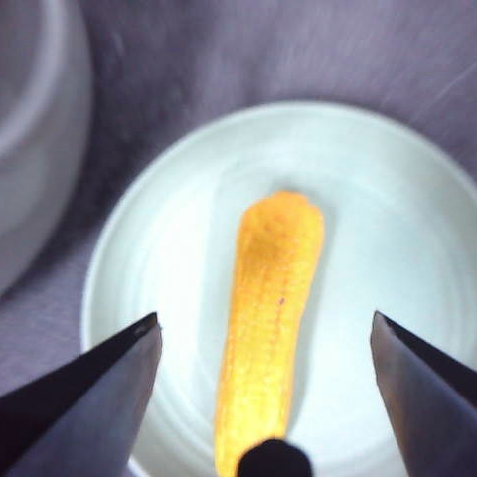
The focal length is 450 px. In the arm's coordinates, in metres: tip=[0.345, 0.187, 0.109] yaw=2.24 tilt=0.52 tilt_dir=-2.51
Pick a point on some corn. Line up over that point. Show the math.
Corn: pixel (269, 318)
Spot straight below the gripper: (262, 318)
Gap right in the image ≈ 0.003 m
Gap up in the image ≈ 0.000 m
Image right, in the arm's axes = (cos(yaw), sin(yaw)) = (cos(2.24), sin(2.24)) = (-0.620, 0.784)
Image up, in the arm's axes = (-sin(yaw), cos(yaw)) = (-0.784, -0.620)
Move = gap right · image right + gap up · image up = 0.003 · (-0.620, 0.784) + 0.000 · (-0.784, -0.620) = (-0.002, 0.002) m
New position = tip + move = (0.345, 0.187) + (-0.002, 0.002) = (0.343, 0.189) m
Distance to move = √((-0.002)² + 0.002²) = 0.003 m
Lined up before the move (within 0.02 m)? 0.003 < 0.02, so yes
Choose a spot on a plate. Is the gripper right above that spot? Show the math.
Plate: pixel (418, 220)
Spot straight below the gripper: (262, 318)
Gap right in the image ≈ 0.079 m
Gap up in the image ≈ 0.050 m
Image right, in the arm's axes = (cos(yaw), sin(yaw)) = (cos(2.24), sin(2.24)) = (-0.620, 0.784)
Image up, in the arm's axes = (-sin(yaw), cos(yaw)) = (-0.784, -0.620)
Move = gap right · image right + gap up · image up = 0.079 · (-0.620, 0.784) + 0.050 · (-0.784, -0.620) = (-0.088, 0.031) m
New position = tip + move = (0.345, 0.187) + (-0.088, 0.031) = (0.257, 0.218) m
Distance to move = √((-0.088)² + 0.031²) = 0.093 m
Lined up (within 0.02 m)? 0.093 ≥ 0.02, so no
